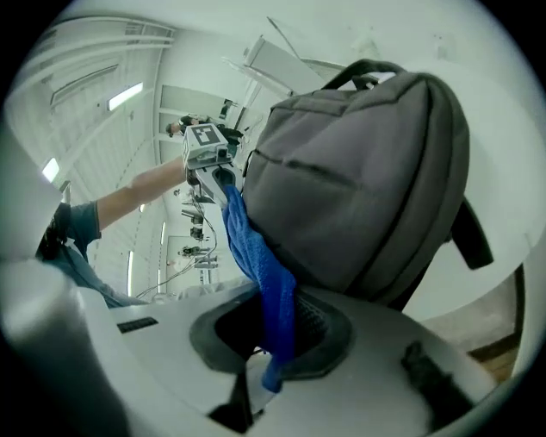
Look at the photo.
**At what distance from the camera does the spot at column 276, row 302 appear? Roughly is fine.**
0.09 metres or so.

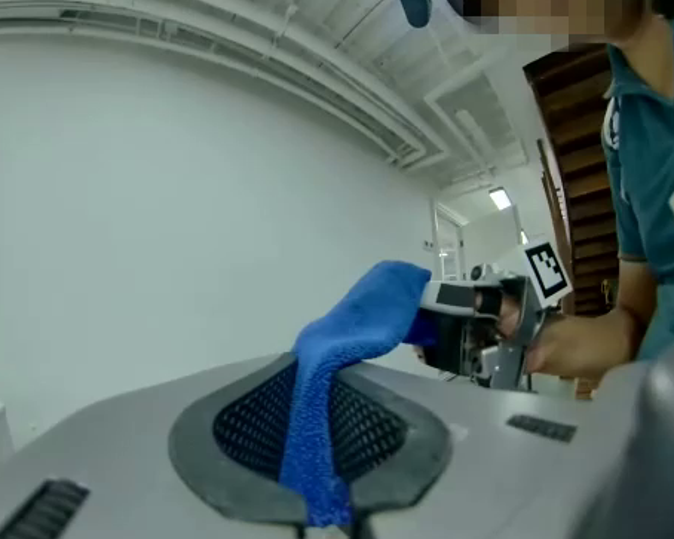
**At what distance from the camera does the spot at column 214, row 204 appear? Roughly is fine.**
0.94 metres or so.

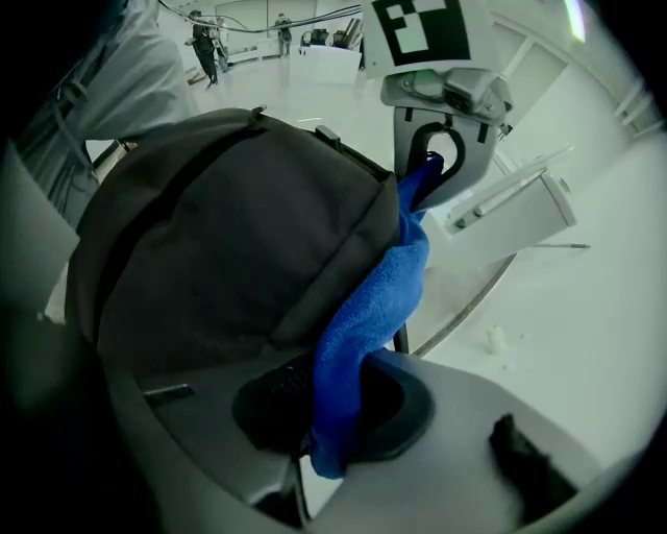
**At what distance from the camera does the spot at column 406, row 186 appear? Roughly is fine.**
0.14 metres or so.

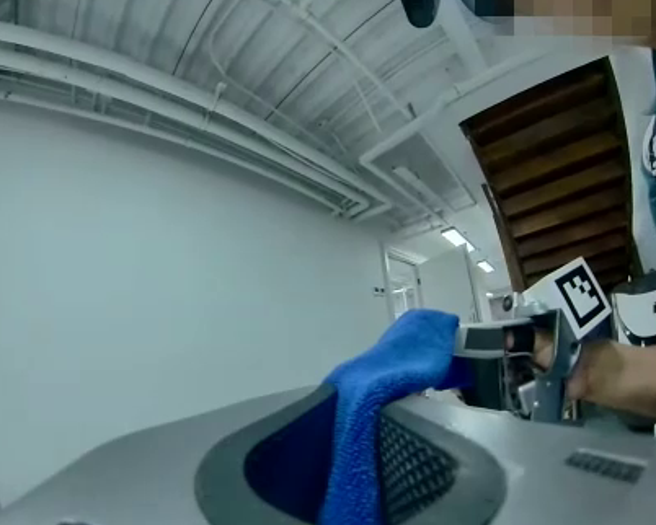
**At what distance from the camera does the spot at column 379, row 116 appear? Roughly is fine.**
1.55 metres or so.

